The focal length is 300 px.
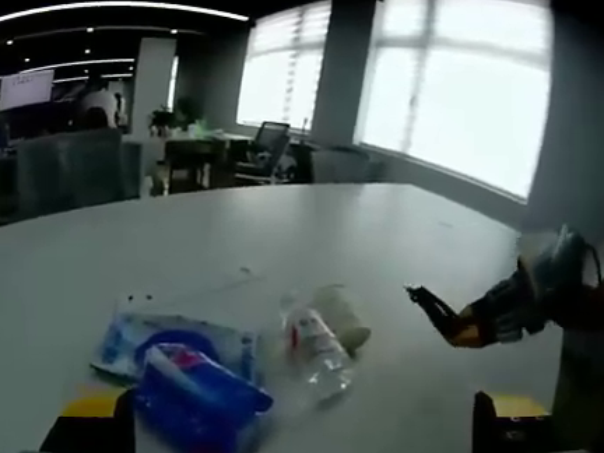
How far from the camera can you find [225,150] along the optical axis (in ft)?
9.274

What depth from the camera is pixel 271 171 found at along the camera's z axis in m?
2.326

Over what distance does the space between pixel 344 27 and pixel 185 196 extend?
8.637 feet

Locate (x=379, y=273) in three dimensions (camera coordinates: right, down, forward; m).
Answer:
(0.153, 0.092, 0.568)

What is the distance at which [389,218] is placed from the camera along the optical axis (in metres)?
0.872

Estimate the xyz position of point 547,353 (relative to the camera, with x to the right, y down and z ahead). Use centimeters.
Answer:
(46.9, 23.1, 38.3)

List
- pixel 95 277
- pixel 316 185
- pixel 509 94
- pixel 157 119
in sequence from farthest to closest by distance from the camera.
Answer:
pixel 157 119 → pixel 509 94 → pixel 316 185 → pixel 95 277

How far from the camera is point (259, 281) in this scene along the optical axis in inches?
20.05

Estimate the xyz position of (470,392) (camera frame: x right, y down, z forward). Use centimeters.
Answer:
(22.2, 21.6, 30.1)

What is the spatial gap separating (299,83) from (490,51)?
2.154m

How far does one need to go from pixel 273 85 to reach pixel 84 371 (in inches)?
151.84

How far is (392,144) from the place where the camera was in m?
2.412

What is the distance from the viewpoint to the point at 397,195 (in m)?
1.169

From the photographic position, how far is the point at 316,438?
248 millimetres

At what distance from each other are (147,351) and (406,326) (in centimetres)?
37.1

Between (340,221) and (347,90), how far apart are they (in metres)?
2.248

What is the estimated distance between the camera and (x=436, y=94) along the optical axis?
2006 millimetres

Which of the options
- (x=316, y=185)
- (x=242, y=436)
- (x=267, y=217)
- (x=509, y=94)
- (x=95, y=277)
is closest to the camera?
(x=242, y=436)

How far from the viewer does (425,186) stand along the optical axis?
85.34 inches

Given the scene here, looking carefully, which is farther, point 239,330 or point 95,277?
point 95,277

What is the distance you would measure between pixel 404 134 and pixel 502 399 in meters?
2.505

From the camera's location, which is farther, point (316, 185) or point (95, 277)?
point (316, 185)

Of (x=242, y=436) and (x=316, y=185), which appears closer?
(x=242, y=436)
